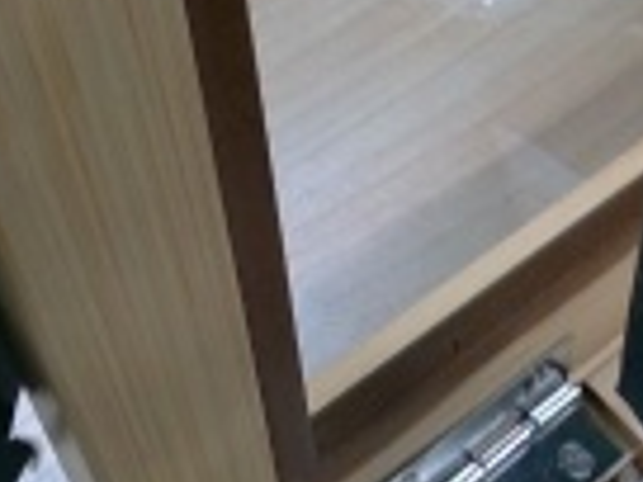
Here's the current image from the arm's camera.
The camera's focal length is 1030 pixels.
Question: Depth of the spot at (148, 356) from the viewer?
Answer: I'd estimate 80 mm.

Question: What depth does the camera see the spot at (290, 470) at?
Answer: I'd estimate 110 mm.

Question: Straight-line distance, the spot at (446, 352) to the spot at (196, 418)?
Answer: ~45 mm

